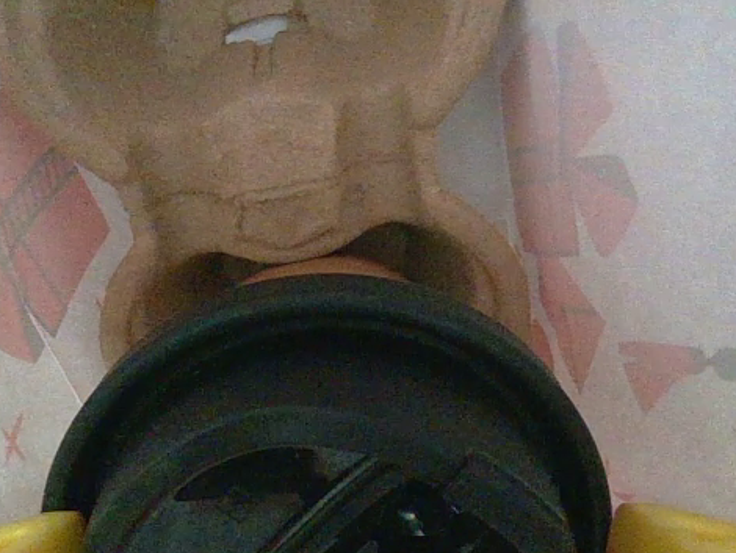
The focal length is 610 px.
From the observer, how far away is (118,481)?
7.6 cm

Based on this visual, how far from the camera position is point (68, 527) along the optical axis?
84 mm

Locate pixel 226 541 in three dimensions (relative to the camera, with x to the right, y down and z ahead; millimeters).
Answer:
(-18, 34, 77)

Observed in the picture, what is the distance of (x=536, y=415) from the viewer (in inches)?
3.57

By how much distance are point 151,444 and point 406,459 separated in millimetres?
33

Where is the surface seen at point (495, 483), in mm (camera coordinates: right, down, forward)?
(16, 25, 74)

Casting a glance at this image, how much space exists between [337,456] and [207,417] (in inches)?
0.66

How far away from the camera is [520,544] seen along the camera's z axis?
77 millimetres

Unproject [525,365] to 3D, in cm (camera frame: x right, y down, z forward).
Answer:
(2.2, 1.3, 8.7)

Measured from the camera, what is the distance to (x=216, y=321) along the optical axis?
83 millimetres

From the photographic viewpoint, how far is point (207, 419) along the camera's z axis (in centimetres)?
7.4

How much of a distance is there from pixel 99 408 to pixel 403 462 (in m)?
0.045

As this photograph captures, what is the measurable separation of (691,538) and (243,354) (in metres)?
0.063

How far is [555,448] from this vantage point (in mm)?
92

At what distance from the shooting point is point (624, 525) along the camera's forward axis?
0.293ft

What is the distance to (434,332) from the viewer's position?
3.36 inches
